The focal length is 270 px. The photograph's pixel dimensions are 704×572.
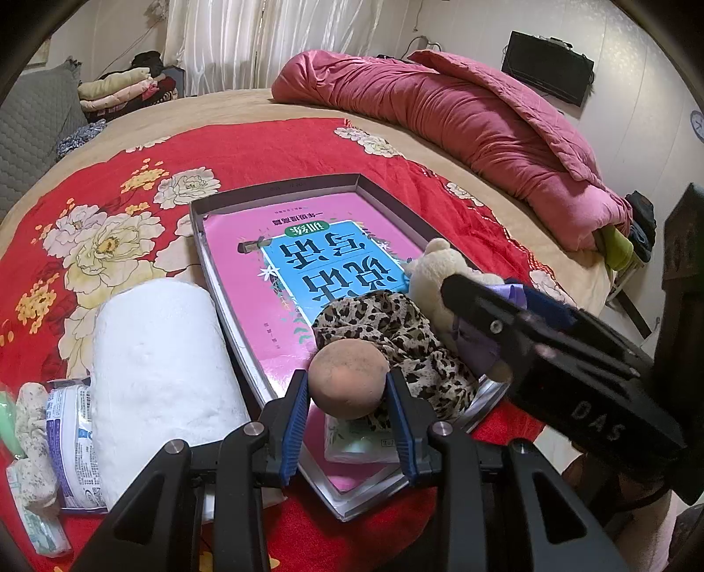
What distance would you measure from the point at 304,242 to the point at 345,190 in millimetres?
129

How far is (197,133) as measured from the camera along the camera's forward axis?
45.2cm

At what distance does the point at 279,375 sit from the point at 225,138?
0.532m

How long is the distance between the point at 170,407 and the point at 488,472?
0.379 feet

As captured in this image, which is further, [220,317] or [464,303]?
[220,317]

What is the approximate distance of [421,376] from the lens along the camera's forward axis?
0.134 metres

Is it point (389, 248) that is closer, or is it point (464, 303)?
point (464, 303)

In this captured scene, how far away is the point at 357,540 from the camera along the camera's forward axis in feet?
0.382

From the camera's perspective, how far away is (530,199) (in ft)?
1.554

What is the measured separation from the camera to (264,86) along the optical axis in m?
1.873

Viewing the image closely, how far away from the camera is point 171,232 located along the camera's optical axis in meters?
0.252

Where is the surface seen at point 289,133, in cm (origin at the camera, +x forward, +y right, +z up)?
(50.7, -13.4, 39.4)

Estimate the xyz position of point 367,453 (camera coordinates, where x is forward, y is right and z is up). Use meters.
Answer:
(0.126, 0.009, -0.076)

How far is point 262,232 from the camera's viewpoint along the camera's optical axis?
0.264 metres

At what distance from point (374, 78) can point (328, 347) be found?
1026mm

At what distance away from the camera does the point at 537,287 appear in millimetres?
313

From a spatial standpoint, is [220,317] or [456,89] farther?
[456,89]

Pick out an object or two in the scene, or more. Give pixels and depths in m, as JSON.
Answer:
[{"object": "shallow grey box", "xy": [203, 248], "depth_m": 0.215}, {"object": "round peach-coloured sponge", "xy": [348, 379], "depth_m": 0.104}, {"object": "white rolled towel", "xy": [154, 352], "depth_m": 0.098}, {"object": "rolled pink quilt", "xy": [462, 110], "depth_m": 0.529}, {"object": "leopard-print cloth", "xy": [396, 326], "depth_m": 0.155}]
